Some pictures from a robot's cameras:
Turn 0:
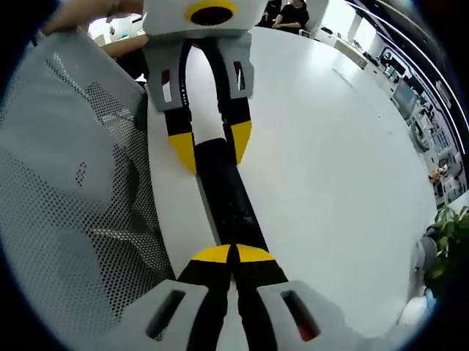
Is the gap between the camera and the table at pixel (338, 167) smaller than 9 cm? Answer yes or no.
no
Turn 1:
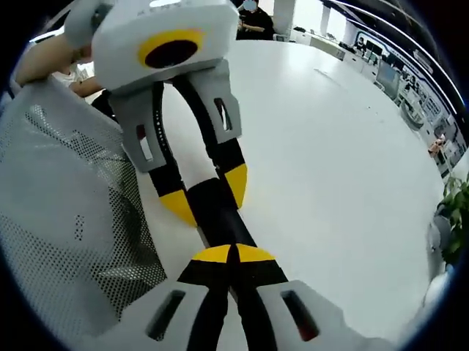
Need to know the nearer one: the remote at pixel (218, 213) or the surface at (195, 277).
surface at (195, 277)
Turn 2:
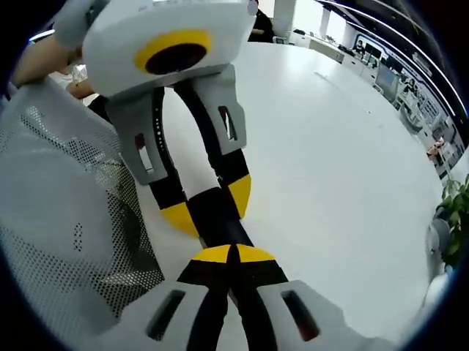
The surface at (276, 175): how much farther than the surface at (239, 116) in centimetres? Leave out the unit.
8.0
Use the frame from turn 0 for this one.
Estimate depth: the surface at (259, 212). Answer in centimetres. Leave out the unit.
15.0
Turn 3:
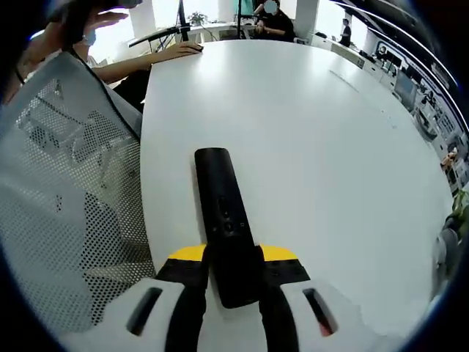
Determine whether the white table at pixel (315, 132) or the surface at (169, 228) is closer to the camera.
surface at (169, 228)
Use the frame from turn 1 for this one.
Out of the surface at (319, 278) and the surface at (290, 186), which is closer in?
surface at (319, 278)
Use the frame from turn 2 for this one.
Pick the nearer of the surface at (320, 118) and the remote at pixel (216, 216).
remote at pixel (216, 216)
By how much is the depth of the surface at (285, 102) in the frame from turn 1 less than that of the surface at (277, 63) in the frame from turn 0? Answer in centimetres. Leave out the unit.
3.9
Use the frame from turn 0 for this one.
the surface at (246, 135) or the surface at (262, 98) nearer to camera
surface at (246, 135)
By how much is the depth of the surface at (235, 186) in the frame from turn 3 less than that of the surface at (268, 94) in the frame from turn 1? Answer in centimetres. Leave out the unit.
12.7
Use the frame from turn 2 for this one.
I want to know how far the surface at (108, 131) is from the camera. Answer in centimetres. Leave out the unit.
16.6
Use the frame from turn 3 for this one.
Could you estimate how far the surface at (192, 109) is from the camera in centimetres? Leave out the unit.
22.0
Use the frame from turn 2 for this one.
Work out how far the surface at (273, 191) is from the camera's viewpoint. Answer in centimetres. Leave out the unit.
16.7
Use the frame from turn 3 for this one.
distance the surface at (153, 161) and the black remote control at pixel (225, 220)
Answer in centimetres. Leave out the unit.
11.7
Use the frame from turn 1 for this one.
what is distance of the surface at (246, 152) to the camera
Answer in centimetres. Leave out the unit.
19.1
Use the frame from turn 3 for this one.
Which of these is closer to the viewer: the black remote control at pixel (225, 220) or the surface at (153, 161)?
black remote control at pixel (225, 220)
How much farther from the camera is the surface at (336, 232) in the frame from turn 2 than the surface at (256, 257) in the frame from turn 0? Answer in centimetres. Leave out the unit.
5.8
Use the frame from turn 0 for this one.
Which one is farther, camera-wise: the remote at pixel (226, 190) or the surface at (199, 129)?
surface at (199, 129)
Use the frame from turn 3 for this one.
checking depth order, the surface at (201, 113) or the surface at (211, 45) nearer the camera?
surface at (201, 113)
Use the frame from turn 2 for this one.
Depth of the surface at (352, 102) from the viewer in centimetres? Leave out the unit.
31.0
